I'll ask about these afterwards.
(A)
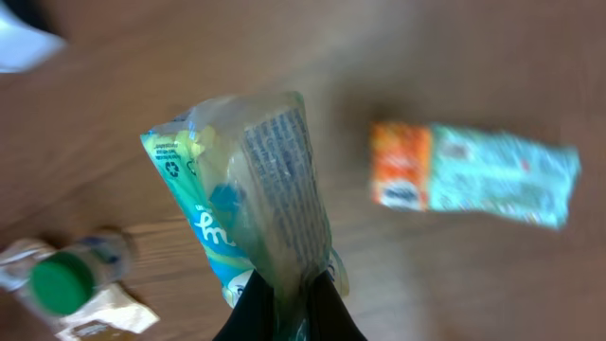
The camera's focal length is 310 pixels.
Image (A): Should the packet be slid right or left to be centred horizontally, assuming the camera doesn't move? left
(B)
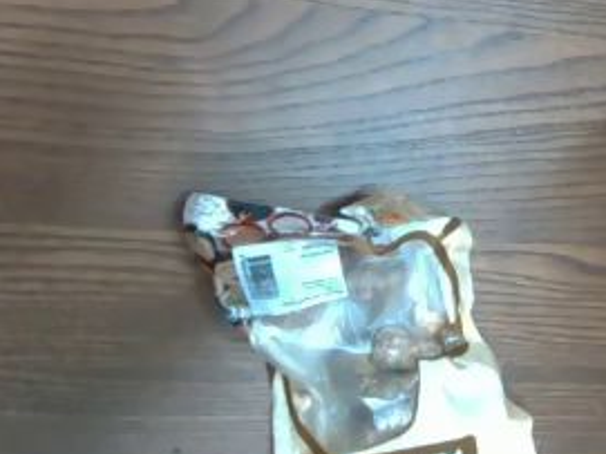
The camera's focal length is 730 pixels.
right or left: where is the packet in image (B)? right
